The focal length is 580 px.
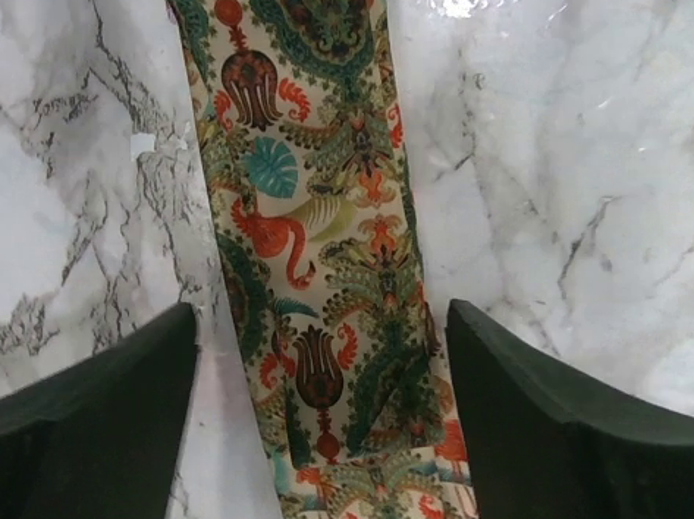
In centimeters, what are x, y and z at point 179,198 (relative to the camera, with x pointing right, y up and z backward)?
(-4.6, 1.7, -15.6)

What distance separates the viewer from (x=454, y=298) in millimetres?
159

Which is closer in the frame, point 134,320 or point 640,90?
point 640,90

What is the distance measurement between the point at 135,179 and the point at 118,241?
0.73 inches

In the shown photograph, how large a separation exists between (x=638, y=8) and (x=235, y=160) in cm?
10.4

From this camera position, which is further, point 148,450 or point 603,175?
point 603,175

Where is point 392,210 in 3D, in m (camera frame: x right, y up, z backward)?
(0.010, 0.011, -0.133)

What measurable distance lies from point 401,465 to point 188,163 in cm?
10.3

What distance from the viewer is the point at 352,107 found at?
127mm

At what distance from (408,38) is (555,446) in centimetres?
10.5

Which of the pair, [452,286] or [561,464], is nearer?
[561,464]

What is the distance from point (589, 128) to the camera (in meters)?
0.145

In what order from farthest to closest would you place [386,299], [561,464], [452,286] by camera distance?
[452,286]
[386,299]
[561,464]

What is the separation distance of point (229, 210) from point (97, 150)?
4.5cm

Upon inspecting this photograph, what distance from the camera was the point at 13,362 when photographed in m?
0.173

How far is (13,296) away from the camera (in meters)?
0.167

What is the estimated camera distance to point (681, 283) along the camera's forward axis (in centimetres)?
15.5

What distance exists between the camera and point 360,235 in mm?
133

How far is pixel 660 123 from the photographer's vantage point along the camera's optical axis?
14.4cm

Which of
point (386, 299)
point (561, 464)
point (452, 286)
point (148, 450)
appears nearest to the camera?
point (561, 464)

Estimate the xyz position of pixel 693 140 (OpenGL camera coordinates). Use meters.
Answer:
(0.088, 0.030, -0.145)

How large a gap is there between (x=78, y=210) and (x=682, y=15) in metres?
0.164

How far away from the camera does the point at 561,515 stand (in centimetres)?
7.2
